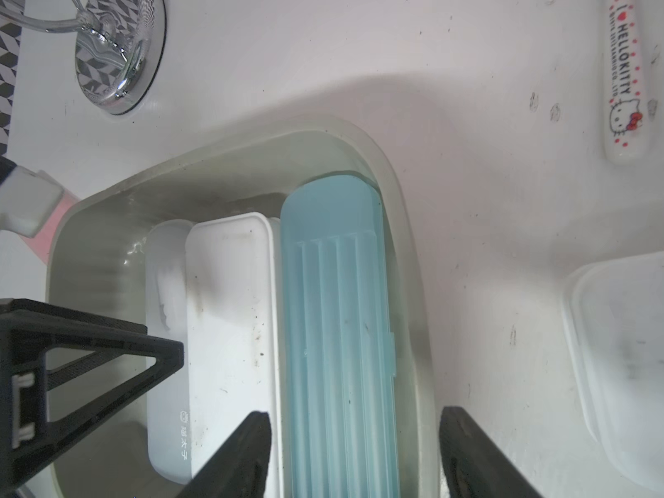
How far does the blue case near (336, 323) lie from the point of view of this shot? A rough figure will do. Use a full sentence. The blue case near (336, 323) has a depth from the camera of 170 mm.
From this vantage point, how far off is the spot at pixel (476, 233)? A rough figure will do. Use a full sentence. The spot at pixel (476, 233) lies at roughly 170 mm from the camera.
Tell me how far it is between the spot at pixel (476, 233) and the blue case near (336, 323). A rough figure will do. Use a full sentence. The distance of the spot at pixel (476, 233) from the blue case near (336, 323) is about 99 mm.
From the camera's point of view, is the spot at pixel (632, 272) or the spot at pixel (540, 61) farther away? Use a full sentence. Between the spot at pixel (540, 61) and the spot at pixel (632, 272), the one lying at greater depth is the spot at pixel (540, 61).
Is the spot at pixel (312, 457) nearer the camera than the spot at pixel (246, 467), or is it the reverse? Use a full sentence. Between the spot at pixel (312, 457) and the spot at pixel (246, 467), the one that comes first in depth is the spot at pixel (246, 467).
